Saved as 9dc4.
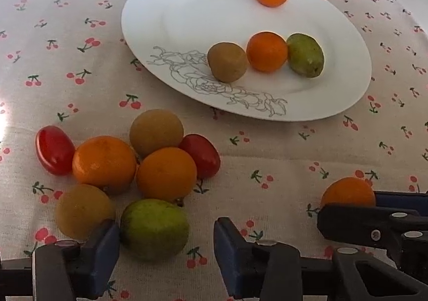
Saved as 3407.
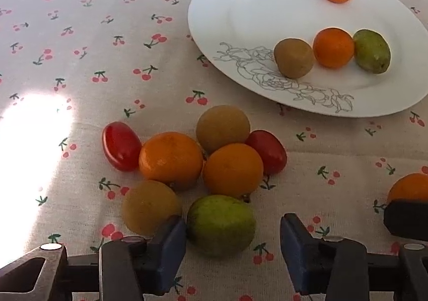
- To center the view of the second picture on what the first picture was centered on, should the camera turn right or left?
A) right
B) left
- A) right
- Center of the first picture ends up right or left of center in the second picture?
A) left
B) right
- B) right
